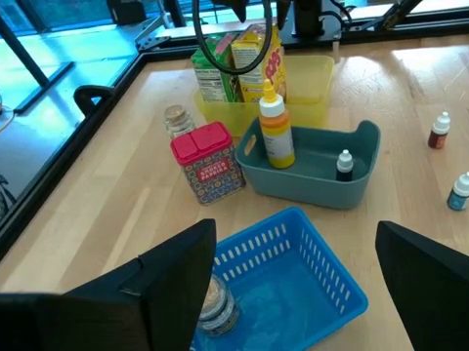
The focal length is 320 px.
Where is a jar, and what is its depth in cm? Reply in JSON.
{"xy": [179, 122], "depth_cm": 44.2}
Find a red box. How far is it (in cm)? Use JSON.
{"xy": [202, 149], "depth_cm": 34.5}
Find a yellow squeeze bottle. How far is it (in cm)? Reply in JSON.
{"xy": [275, 122], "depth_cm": 36.2}
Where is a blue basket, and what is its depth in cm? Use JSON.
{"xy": [298, 293], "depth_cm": 30.0}
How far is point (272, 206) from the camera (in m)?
0.380
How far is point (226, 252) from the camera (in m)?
0.292
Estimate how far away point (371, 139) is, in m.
0.359
